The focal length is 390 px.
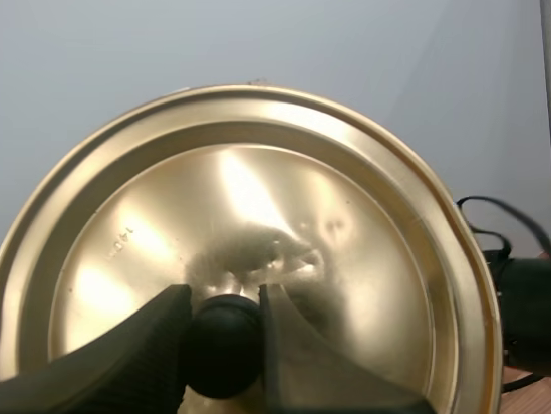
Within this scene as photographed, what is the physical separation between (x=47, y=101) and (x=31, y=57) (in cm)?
4.1

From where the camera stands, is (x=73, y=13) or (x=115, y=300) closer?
(x=115, y=300)

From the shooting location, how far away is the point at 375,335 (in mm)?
138

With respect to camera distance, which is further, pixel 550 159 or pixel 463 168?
pixel 550 159

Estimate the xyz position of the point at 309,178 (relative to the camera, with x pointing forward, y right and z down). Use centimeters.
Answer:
(14.6, 1.3, -1.1)

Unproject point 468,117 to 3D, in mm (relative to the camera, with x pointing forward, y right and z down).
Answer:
(592, 291, -136)

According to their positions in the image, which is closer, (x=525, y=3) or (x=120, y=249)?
(x=120, y=249)

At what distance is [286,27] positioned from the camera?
0.45m

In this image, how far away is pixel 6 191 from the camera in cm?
36.5

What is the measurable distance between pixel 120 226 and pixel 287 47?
1.209 ft

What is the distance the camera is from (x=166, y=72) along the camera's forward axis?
0.40 meters

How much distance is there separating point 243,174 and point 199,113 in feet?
0.09

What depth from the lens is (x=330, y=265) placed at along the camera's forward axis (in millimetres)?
142

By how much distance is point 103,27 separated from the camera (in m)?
0.37

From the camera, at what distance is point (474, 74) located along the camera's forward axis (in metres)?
0.58

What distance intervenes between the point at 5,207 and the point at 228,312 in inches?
13.94

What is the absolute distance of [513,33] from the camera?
59.1cm

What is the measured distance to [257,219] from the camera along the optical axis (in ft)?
0.47

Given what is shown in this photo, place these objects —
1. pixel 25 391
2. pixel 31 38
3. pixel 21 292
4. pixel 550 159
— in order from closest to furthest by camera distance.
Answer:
pixel 25 391, pixel 21 292, pixel 31 38, pixel 550 159

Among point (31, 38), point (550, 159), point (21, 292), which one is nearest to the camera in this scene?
point (21, 292)

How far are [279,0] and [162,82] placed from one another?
163 millimetres

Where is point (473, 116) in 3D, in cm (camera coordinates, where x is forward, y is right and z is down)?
(59.6, 30.1, -13.9)

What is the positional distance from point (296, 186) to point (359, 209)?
0.081ft
